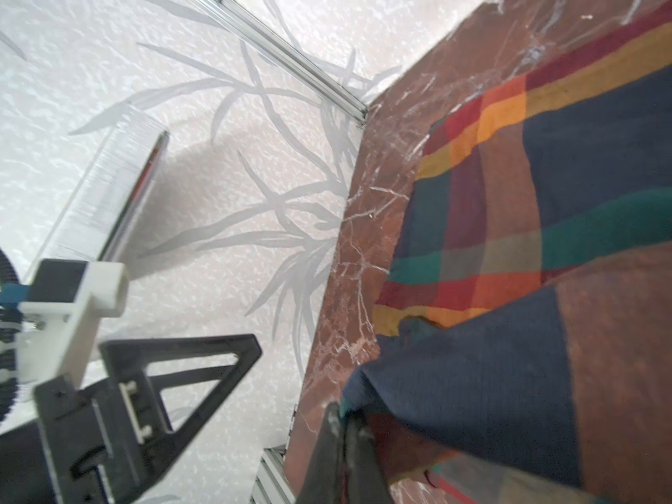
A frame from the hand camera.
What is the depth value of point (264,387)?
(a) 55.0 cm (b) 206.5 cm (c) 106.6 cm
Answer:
a
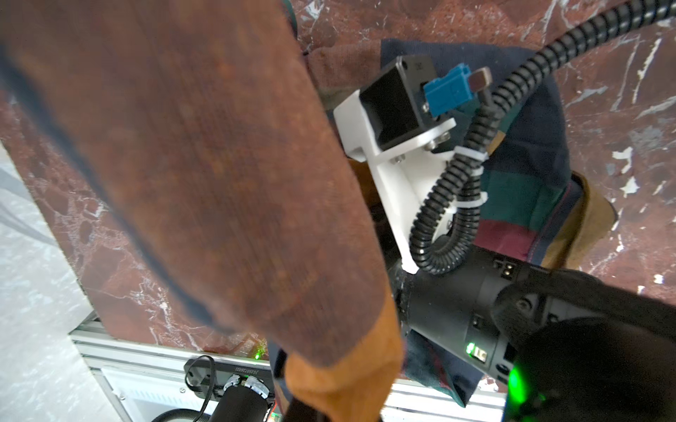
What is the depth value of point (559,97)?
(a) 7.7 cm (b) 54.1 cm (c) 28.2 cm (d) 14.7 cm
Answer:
d
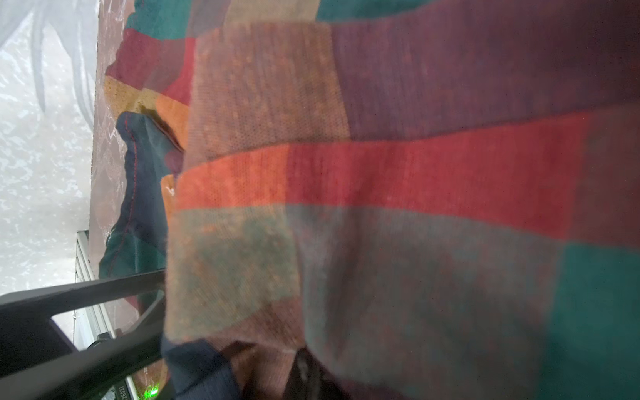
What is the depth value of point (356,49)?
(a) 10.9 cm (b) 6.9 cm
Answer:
b
